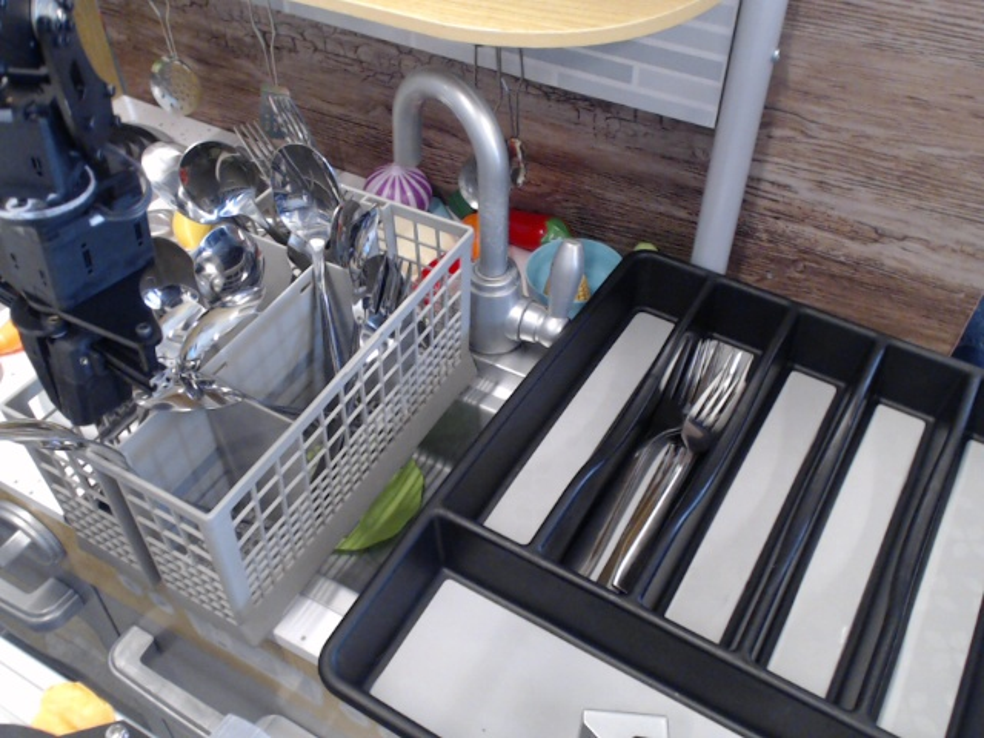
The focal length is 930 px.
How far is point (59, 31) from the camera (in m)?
0.294
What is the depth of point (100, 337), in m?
0.366
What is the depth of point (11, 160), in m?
0.316
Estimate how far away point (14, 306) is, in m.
0.373
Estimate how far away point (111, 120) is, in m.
0.344
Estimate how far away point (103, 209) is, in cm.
34.8
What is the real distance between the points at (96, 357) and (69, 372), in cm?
1.4
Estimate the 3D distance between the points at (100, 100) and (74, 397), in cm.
12.4
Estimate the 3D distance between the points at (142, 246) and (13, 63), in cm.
9.7
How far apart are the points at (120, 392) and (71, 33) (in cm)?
15.7
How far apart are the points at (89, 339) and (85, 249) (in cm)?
3.6
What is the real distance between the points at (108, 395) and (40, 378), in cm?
2.9
